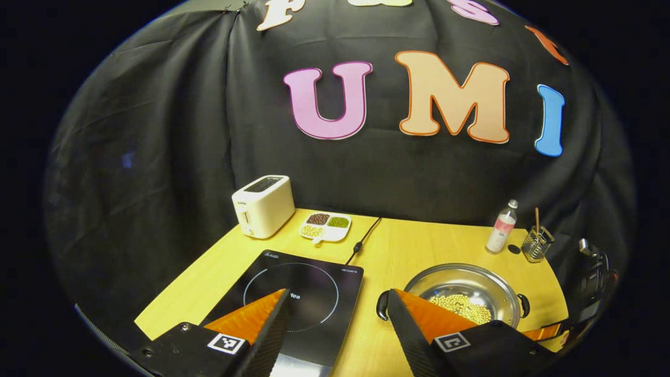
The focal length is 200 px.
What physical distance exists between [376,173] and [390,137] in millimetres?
135

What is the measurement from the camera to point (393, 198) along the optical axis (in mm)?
624

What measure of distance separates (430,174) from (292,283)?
498 millimetres

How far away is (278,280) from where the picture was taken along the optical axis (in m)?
0.356

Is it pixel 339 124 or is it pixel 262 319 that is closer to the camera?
pixel 262 319

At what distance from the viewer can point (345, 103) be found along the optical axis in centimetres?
53.8

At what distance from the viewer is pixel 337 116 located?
0.567m

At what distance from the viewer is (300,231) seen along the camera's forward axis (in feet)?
1.937

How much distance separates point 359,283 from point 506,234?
449 millimetres

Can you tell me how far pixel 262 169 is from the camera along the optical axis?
0.726 m

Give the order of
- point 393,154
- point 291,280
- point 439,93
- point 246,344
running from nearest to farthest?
point 246,344
point 291,280
point 439,93
point 393,154

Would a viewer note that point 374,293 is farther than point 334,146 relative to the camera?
No

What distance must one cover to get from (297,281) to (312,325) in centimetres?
11.2

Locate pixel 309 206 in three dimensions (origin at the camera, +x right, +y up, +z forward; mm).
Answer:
(-94, -73, 733)

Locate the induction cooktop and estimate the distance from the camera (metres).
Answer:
[303, 297], 0.313 metres

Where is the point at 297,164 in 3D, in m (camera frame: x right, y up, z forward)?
(-0.130, 0.095, 0.679)

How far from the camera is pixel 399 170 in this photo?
578 mm

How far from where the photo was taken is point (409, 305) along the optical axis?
10.3 centimetres
